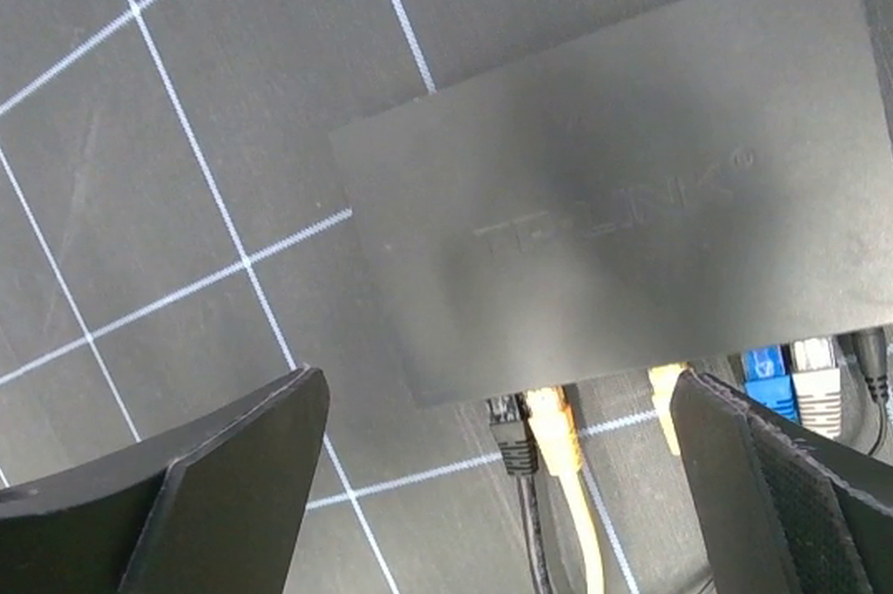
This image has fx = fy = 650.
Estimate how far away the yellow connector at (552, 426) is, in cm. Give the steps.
Physical span ≈ 3.1 cm
Endpoints: (543, 389), (564, 472)
Span in pixels = √((564 - 543)² + (472 - 389)²) = 86 px
Distance from the camera = focal length × physical span / span in pixels = 650 × 3.1 / 86 = 23.4 cm
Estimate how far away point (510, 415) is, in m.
0.227
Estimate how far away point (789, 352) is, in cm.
19.6
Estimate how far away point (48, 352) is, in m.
0.316
